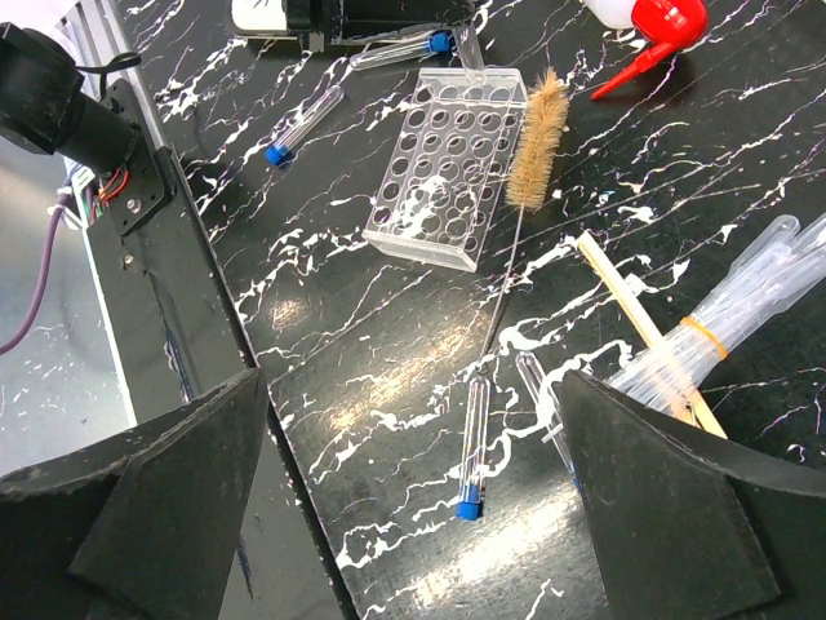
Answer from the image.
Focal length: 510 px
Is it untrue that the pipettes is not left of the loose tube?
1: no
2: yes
1: no
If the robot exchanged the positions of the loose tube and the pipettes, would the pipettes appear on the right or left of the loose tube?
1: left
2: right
1: left
